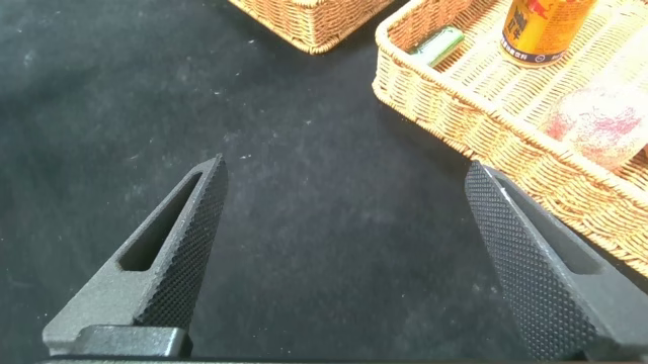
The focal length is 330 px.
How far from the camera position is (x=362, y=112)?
34.1 centimetres

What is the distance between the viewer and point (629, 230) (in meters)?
0.23

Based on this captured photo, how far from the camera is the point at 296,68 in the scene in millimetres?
380

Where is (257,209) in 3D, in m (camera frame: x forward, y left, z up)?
(0.299, 0.058, -0.022)

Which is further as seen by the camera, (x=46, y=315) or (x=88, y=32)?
(x=88, y=32)

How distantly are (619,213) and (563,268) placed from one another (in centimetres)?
21.1

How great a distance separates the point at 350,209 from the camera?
291 millimetres

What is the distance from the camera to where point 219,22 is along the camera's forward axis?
436 millimetres

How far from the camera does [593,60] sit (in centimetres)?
34.0

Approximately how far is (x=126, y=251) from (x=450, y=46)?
0.36 m

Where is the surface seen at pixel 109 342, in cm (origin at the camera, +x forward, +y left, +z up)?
(6.3, 4.1, -3.0)

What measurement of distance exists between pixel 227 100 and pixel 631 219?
1.211 ft

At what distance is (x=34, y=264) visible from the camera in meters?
0.29

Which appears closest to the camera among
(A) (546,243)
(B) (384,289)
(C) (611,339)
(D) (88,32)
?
(C) (611,339)

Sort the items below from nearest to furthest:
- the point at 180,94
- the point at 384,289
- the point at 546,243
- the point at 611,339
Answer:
the point at 611,339 → the point at 546,243 → the point at 384,289 → the point at 180,94

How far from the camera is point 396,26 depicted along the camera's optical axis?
1.015 ft

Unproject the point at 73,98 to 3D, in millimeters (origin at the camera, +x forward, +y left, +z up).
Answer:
(390, 298, 104)

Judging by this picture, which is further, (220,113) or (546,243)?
(220,113)

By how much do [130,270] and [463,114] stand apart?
26.9 centimetres

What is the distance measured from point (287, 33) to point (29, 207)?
329mm

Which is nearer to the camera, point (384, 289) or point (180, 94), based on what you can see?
point (384, 289)

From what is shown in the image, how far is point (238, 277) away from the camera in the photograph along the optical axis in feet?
0.89

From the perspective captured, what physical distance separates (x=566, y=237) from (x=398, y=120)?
0.849 ft
